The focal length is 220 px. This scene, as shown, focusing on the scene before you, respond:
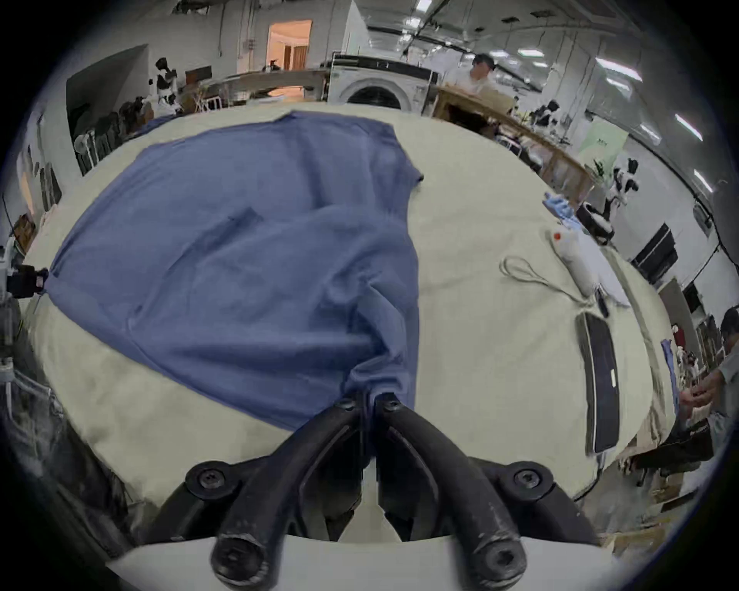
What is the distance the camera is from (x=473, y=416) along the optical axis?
0.369 ft

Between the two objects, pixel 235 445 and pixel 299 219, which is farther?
pixel 299 219

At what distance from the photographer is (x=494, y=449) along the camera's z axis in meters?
0.10

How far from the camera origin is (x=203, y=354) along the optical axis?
94 millimetres

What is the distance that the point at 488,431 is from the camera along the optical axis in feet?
0.35

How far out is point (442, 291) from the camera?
162 millimetres

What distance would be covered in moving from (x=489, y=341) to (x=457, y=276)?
2.37 inches

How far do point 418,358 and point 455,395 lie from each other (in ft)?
0.11

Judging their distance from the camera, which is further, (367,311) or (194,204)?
(194,204)

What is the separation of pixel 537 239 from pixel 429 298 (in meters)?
0.24

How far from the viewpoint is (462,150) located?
1.459ft

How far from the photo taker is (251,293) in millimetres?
120

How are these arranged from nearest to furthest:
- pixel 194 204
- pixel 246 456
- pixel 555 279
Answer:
pixel 246 456, pixel 194 204, pixel 555 279

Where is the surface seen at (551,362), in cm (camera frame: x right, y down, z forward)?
(15.9, 5.8, 14.1)

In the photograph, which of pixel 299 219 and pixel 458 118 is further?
pixel 458 118

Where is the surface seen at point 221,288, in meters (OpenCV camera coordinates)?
(-0.094, -0.005, 0.119)

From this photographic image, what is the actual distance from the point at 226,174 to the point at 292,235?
185mm

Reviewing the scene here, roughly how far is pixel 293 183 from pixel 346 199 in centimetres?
7.0

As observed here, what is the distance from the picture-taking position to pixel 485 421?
0.11 m

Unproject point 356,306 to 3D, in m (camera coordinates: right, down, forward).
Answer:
(-0.007, 0.006, 0.123)

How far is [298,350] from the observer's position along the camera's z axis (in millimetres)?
106

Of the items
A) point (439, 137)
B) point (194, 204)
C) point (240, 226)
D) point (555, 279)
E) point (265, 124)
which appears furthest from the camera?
point (439, 137)

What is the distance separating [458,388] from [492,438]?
0.141 ft
